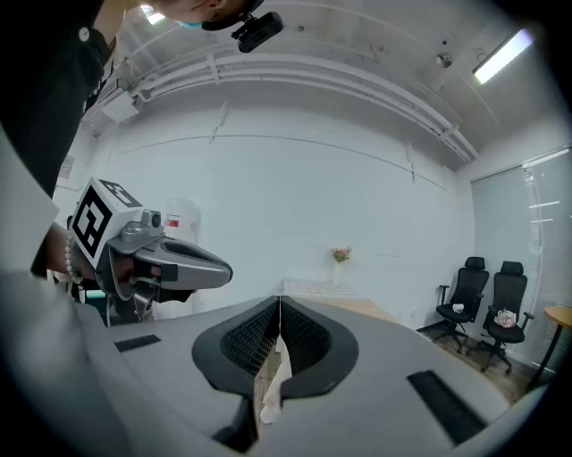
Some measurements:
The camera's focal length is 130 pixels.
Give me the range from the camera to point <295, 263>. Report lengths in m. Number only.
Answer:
1.156
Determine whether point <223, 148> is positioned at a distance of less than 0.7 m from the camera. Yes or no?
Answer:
no
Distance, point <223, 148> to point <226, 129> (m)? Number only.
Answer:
0.259
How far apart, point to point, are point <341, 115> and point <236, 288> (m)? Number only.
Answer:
2.198
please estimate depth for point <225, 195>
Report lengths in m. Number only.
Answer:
1.169
